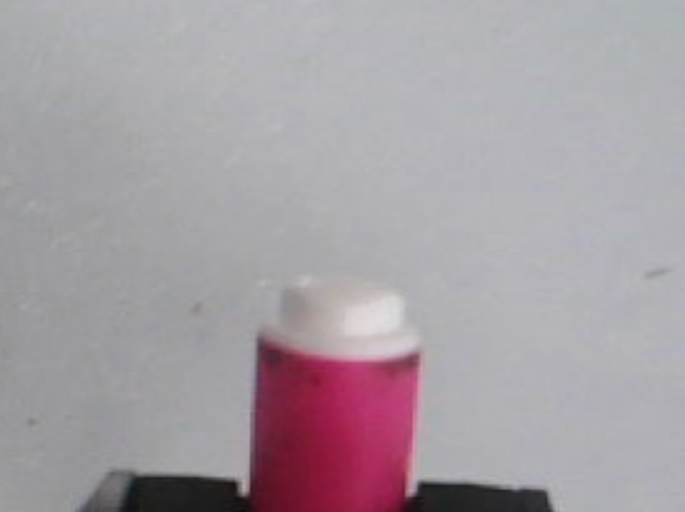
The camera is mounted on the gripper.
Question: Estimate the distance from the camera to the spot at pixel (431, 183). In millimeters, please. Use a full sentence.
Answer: The distance from the camera to the spot at pixel (431, 183) is 188 millimeters.

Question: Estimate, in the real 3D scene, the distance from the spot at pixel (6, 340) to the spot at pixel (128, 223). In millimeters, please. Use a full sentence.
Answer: Taking depth into account, the spot at pixel (6, 340) and the spot at pixel (128, 223) are 25 millimeters apart.

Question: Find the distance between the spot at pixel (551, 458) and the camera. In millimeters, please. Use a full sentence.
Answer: Along the camera's viewing axis, the spot at pixel (551, 458) is 189 millimeters out.

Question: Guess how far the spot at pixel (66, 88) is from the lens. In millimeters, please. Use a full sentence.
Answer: The distance between the lens and the spot at pixel (66, 88) is 182 millimeters.

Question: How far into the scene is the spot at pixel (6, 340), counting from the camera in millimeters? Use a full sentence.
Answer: The spot at pixel (6, 340) is at a depth of 181 millimeters.

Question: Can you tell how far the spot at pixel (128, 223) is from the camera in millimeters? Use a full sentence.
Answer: The spot at pixel (128, 223) has a depth from the camera of 183 millimeters.

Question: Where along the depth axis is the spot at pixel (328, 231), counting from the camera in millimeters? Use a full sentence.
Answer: The picture puts the spot at pixel (328, 231) at a depth of 186 millimeters.

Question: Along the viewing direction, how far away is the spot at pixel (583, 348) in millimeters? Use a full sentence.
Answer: The range from the camera to the spot at pixel (583, 348) is 190 millimeters.

